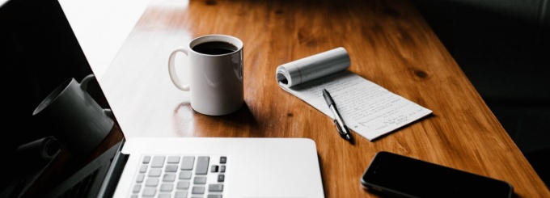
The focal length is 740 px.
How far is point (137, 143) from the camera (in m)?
1.04
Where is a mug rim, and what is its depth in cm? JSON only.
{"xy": [216, 39], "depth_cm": 112.3}
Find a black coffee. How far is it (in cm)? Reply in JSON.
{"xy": [214, 48], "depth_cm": 111.8}
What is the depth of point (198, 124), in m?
1.10
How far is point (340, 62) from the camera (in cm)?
127.5
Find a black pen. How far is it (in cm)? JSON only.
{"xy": [336, 116], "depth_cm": 111.4}
